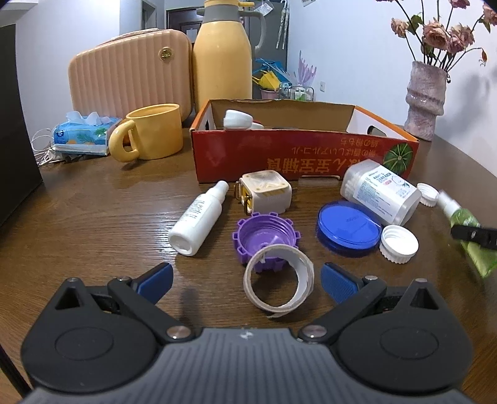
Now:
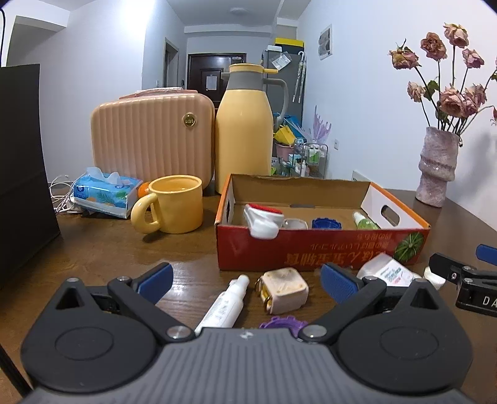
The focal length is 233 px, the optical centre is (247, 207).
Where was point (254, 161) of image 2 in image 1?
[234, 90]
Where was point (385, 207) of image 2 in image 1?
[371, 127]
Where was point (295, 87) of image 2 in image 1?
[279, 34]
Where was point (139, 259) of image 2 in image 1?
[117, 185]
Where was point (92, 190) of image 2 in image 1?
[71, 133]
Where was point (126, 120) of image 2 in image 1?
[103, 63]
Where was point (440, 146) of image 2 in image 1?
[427, 79]
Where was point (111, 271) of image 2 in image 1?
[90, 200]
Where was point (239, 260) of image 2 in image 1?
[218, 171]
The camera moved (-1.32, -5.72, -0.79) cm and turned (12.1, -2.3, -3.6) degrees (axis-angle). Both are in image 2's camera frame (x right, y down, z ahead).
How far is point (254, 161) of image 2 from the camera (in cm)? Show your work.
Match in image 1: (234, 90)
Lens distortion: too large to triangulate
Estimated depth ≈ 52.8 cm
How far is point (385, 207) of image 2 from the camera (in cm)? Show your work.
Match in image 1: (371, 127)
Lens distortion: too large to triangulate
Estimated depth ≈ 42.4 cm
